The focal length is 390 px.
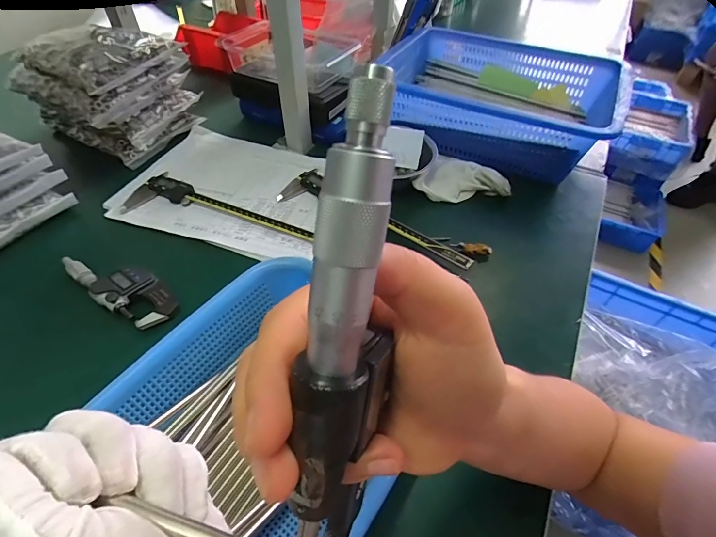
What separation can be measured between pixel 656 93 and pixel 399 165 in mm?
1456

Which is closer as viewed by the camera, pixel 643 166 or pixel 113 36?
pixel 113 36

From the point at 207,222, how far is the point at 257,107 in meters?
0.260

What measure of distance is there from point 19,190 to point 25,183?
0.010 m

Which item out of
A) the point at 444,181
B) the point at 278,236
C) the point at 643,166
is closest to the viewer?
the point at 278,236

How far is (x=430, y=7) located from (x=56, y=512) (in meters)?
0.761

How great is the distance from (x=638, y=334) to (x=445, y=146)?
47.7 centimetres

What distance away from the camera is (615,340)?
66.4cm

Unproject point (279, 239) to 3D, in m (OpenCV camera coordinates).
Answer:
(-0.099, -0.036, 0.487)

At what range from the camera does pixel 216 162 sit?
586mm

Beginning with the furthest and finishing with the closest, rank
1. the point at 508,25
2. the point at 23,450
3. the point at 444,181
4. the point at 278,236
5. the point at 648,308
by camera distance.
the point at 508,25, the point at 648,308, the point at 444,181, the point at 278,236, the point at 23,450

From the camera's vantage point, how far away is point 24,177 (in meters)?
0.469

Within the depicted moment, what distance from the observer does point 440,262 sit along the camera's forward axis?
0.460 m

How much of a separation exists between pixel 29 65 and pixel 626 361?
101.8cm

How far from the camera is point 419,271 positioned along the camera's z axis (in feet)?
0.394

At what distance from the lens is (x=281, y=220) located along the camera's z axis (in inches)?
19.84

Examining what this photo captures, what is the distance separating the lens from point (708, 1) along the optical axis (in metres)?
1.455

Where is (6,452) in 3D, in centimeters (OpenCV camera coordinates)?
(-12.3, 6.4, 13.5)

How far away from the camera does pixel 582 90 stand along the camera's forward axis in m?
0.617

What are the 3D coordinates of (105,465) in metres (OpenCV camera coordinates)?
(-0.096, 0.076, 0.148)

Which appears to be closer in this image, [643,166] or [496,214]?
[496,214]

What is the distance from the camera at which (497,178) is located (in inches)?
20.53

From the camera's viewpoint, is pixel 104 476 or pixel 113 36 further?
pixel 113 36
